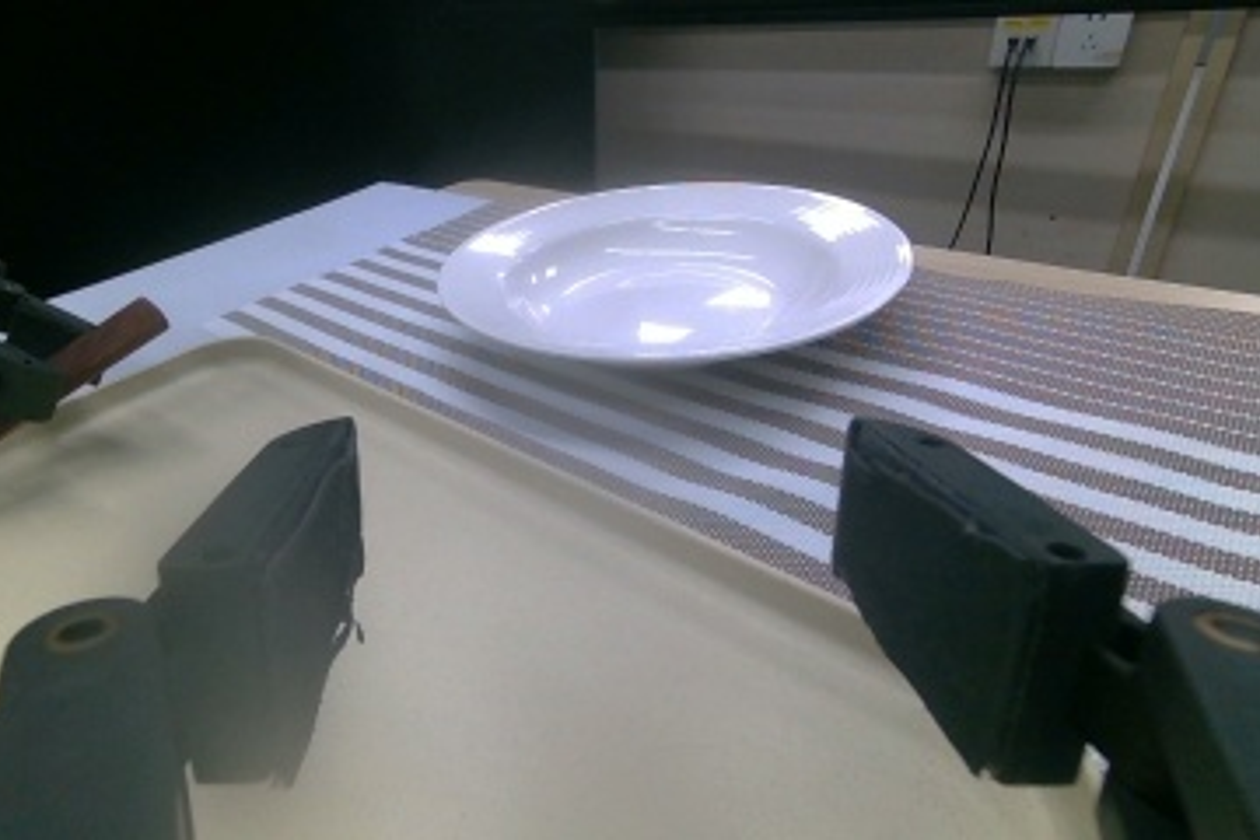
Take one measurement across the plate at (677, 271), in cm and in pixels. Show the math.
Physical span ≈ 20.3 cm
Opposite edges: (442, 273), (908, 273)
Span in the image = 908 − 442 = 466 px
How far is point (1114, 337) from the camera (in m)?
0.31
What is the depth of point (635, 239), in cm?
42.1
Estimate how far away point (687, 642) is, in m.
0.20
